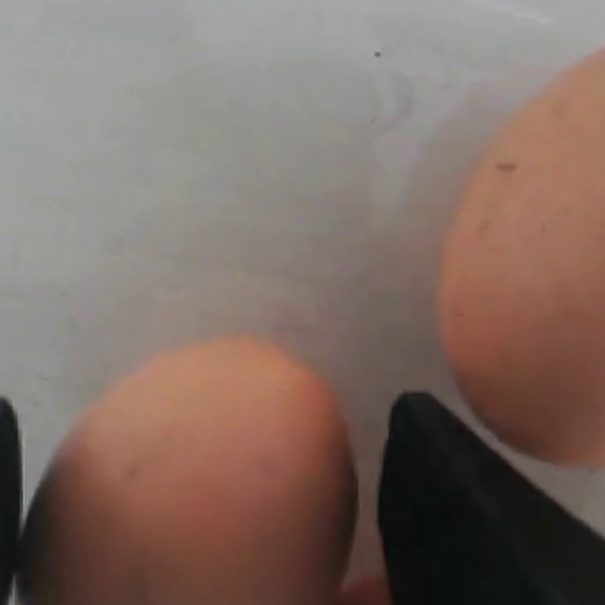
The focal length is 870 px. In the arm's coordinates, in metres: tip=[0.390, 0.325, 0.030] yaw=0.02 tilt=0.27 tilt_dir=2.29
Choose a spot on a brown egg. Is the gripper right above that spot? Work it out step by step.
Brown egg: pixel (188, 529)
Where the gripper would land: (204, 460)
Offset right in the picture ≈ 0.001 m
Offset up in the picture ≈ 0.001 m
Picture right, in the arm's axes = (cos(yaw), sin(yaw)) = (cos(0.02), sin(0.02)) = (1.000, 0.020)
Picture up, in the arm's axes = (-sin(yaw), cos(yaw)) = (-0.020, 1.000)
Move = offset right * picture right + offset up * picture up = 0.001 * (1.000, 0.020) + 0.001 * (-0.020, 1.000) = (0.001, 0.001) m
Target = tip + move = (0.390, 0.325) + (0.001, 0.001) = (0.391, 0.326) m
Distance to move = sqrt(0.001^2 + 0.001^2) = 0.001 m
Lined up (within 0.02 m)? 0.001 < 0.02, so yes
